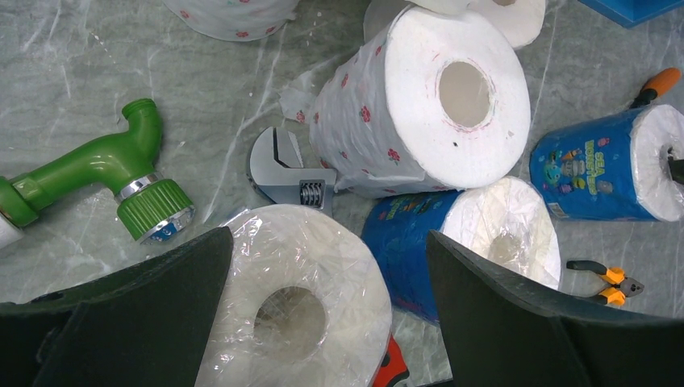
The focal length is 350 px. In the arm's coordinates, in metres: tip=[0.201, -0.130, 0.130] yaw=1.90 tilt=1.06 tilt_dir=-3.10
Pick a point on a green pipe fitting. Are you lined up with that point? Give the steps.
Green pipe fitting: pixel (112, 160)
Spot straight below the gripper: (309, 235)
Gap right in the picture ~ -0.093 m
Gap up in the picture ~ 0.041 m
Picture right, in the arm's axes = (cos(yaw), sin(yaw)) = (cos(1.90), sin(1.90)) = (-0.323, 0.946)
Picture up, in the arm's axes = (-sin(yaw), cos(yaw)) = (-0.946, -0.323)
Move = gap right * picture right + gap up * picture up = -0.093 * (-0.323, 0.946) + 0.041 * (-0.946, -0.323) = (-0.009, -0.101) m
Goal = tip + move = (0.201, -0.130) + (-0.009, -0.101) = (0.192, -0.231) m
Length of the move = sqrt((-0.009)**2 + (-0.101)**2) = 0.101 m
Lined up (within 0.02 m)? 0.101 >= 0.02, so no
